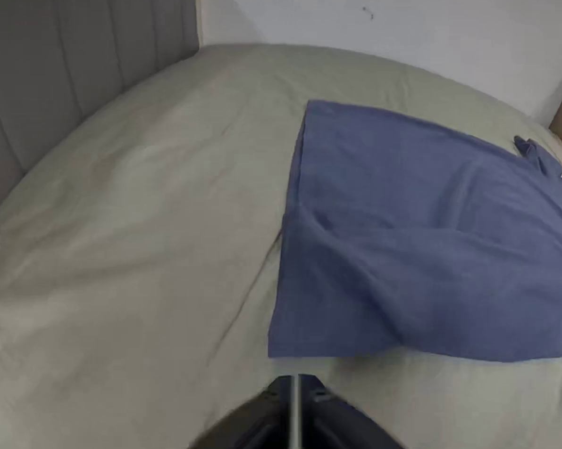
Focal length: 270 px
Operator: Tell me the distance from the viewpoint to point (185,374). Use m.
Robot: 0.134m.
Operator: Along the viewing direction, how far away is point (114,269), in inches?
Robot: 7.2in.
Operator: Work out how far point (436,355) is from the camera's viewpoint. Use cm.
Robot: 14.5cm.
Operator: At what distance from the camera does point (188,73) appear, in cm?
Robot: 56.0cm.
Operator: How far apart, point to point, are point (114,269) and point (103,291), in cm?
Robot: 2.0cm.
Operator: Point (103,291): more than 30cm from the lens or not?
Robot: No.
